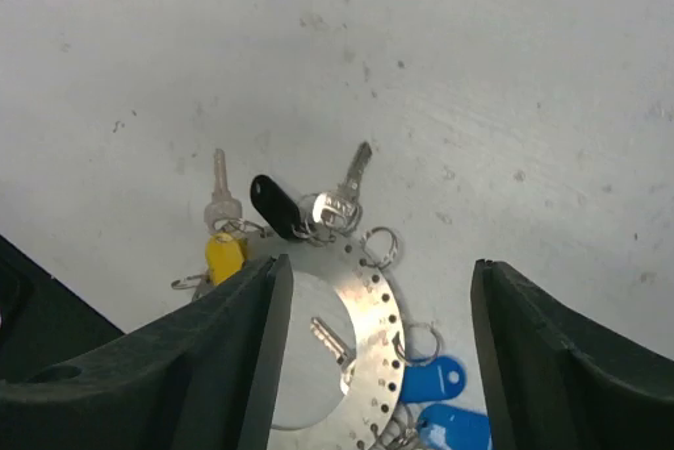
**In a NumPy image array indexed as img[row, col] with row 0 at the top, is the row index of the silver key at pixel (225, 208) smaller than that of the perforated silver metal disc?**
Yes.

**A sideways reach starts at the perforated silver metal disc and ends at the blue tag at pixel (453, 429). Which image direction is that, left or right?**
Right.

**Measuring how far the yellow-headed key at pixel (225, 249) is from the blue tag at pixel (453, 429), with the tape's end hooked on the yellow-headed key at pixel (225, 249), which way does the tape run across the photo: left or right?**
Right.

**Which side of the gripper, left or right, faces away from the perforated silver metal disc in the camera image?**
Right.

